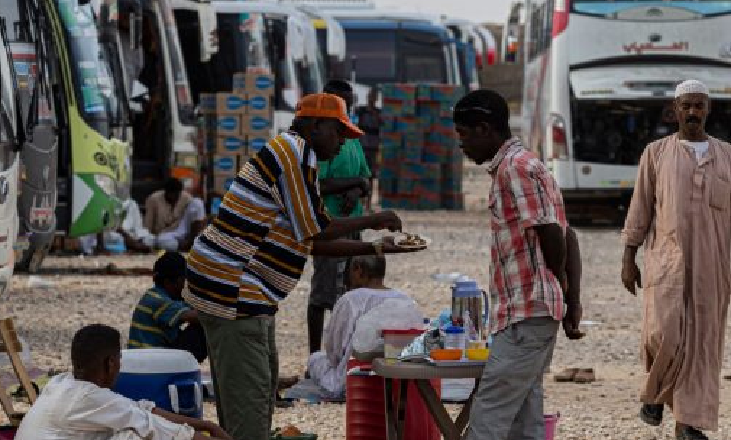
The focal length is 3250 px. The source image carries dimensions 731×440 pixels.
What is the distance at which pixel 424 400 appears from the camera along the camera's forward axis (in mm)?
11741

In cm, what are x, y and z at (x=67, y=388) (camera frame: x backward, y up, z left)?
(-1048, -54, 96)

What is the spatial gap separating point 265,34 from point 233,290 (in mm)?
31675

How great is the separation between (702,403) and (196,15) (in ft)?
78.7

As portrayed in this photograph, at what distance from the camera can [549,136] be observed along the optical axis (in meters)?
39.7

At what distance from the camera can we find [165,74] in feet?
119

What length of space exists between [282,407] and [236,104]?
19.8m

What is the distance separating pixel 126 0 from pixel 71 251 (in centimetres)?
394

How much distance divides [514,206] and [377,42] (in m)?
50.1

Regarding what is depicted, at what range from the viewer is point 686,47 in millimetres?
38363

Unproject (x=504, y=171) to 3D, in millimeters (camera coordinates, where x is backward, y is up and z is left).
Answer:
(-11170, 167, -478)

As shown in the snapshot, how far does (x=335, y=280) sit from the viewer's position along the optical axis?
18.1 m

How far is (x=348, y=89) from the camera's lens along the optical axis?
1877cm

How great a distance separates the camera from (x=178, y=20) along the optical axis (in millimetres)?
39719

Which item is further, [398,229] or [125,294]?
[125,294]

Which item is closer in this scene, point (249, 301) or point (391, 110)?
point (249, 301)

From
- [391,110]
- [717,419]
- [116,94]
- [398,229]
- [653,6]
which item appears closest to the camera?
[398,229]

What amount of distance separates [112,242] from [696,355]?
18.1 metres

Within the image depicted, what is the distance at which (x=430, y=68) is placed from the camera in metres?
59.7

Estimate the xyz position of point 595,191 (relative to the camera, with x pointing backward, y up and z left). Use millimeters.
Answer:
(-40326, 351, -2859)

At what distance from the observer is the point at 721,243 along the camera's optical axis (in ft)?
49.5

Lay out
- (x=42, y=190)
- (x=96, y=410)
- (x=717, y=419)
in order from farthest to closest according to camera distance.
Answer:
(x=42, y=190), (x=717, y=419), (x=96, y=410)
